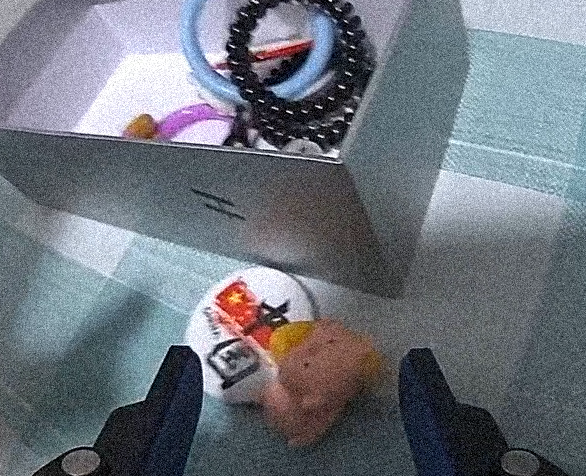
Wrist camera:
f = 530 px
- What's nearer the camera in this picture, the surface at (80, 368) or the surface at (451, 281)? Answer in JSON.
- {"answer": "surface at (451, 281)"}
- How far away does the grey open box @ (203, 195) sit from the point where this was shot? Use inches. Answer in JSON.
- {"answer_in": 5.2}
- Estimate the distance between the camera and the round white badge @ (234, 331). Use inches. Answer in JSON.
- {"answer_in": 6.0}
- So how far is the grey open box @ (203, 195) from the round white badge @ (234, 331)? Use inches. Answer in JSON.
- {"answer_in": 1.7}
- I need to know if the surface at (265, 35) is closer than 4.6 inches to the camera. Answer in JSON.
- {"answer": false}
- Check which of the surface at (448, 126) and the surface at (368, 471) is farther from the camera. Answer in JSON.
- {"answer": "surface at (448, 126)"}
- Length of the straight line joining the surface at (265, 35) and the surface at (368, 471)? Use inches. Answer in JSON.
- {"answer_in": 6.6}
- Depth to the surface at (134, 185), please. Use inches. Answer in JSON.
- {"answer_in": 5.9}
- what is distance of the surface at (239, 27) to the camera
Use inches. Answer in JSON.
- {"answer_in": 6.3}
